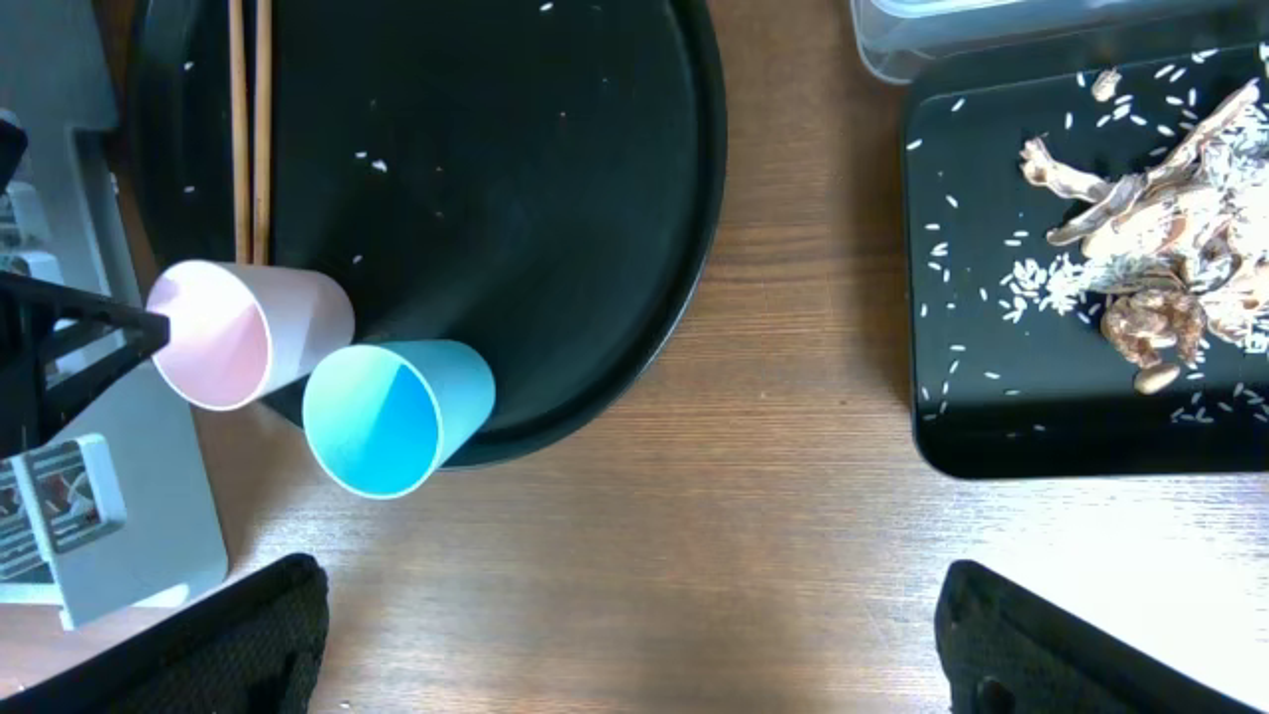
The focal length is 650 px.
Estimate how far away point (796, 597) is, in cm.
37.0
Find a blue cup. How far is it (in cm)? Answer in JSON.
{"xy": [399, 395], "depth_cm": 37.1}
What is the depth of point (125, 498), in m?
0.401
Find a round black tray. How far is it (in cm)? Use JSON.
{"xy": [536, 110], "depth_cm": 34.7}
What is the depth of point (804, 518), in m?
0.359
